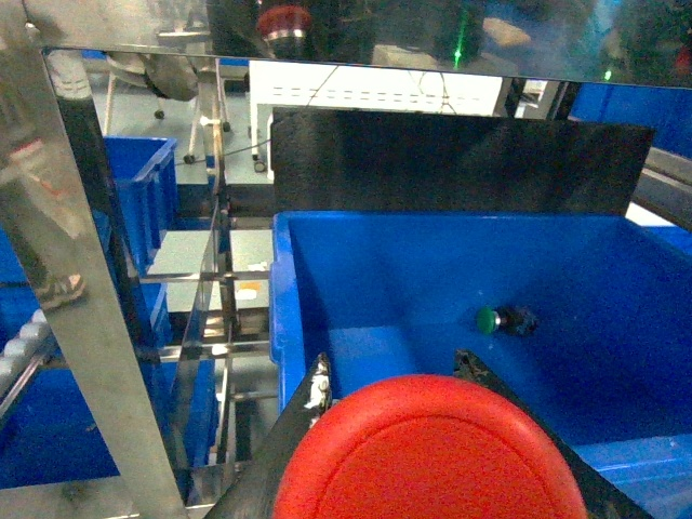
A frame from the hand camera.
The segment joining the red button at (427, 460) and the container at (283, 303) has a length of 306mm.
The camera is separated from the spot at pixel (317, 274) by 537mm.
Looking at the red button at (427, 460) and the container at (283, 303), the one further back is the container.
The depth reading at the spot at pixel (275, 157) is 484mm.
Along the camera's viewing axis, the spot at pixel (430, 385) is 65mm out.
